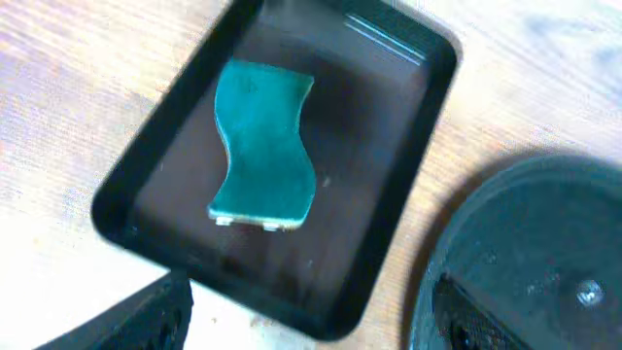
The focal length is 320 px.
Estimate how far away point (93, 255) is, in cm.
22.2
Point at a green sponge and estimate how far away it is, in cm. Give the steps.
Position in the image: (262, 141)
Endpoints: (259, 224), (270, 65)
Apparent span = √((270 − 259)² + (224 − 65)²) = 159 px
Physical span ≈ 12.1 cm
Distance from the camera = focal length × physical span ÷ apparent span = 320 × 12.1 ÷ 159 = 24.4 cm
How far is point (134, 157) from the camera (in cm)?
21.2
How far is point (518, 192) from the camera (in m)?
0.297
